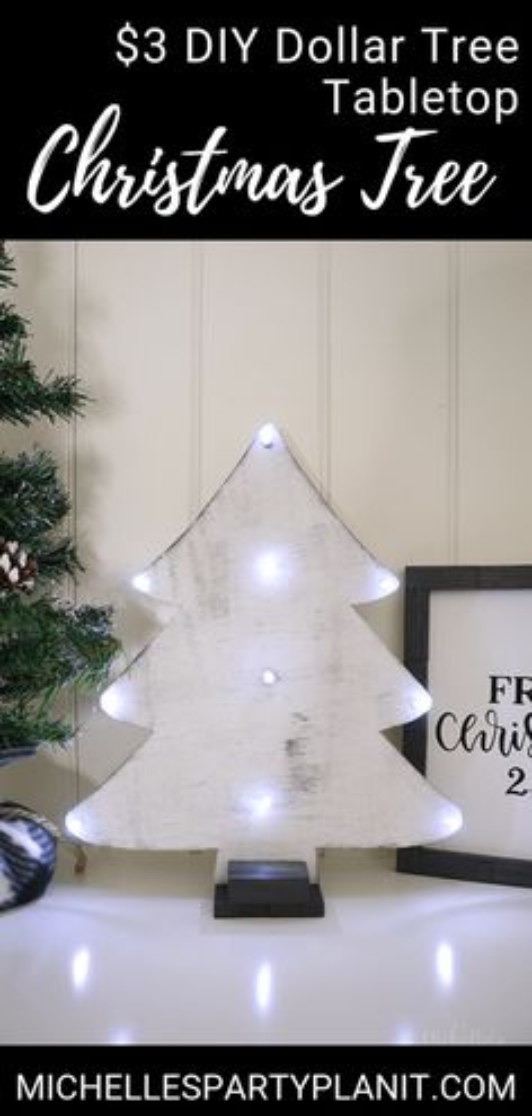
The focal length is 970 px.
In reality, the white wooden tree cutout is 28.5 cm wide.
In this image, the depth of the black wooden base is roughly 61.6 cm.
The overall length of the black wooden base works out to 6.8 cm.
